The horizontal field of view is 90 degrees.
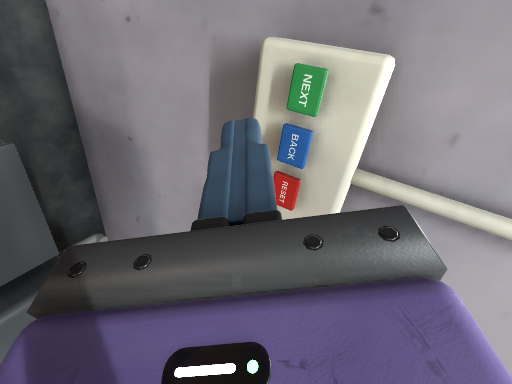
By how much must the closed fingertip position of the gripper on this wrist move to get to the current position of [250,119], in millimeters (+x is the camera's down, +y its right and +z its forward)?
(-9, 4, -13)

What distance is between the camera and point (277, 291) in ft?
0.18

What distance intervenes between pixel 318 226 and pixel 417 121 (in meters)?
0.19

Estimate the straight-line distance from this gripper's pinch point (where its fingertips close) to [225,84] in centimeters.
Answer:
15.9

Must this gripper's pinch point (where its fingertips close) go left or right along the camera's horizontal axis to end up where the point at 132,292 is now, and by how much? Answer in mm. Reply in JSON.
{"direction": "left", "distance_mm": 22}

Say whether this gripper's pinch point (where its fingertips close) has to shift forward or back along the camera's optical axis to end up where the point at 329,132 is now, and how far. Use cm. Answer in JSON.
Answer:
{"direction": "forward", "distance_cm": 5.5}

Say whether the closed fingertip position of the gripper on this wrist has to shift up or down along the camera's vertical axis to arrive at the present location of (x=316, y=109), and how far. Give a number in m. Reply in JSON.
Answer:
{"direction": "up", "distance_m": 0.032}

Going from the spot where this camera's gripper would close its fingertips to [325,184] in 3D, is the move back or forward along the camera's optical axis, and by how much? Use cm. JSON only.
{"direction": "forward", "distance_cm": 7.5}

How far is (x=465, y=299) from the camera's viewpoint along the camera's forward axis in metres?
0.25

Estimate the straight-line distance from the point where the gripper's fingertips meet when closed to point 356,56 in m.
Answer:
0.10

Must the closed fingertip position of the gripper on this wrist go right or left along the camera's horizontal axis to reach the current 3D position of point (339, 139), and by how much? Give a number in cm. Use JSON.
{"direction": "right", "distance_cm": 7.3}

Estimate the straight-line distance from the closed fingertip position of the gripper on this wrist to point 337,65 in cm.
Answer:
9.4

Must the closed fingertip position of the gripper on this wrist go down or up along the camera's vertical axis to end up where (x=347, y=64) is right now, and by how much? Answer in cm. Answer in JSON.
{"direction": "up", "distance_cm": 5.9}

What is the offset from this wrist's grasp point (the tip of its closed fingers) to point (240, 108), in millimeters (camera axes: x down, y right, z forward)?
(-62, -10, 133)

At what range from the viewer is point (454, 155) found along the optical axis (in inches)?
8.00

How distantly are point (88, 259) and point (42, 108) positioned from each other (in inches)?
18.98

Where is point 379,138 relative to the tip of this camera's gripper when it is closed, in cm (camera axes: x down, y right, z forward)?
(-1.7, 11.5, 7.5)

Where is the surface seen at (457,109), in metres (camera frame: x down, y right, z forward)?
(-0.061, 0.149, 0.190)

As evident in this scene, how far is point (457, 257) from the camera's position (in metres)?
0.23

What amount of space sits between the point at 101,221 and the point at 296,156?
54.8cm
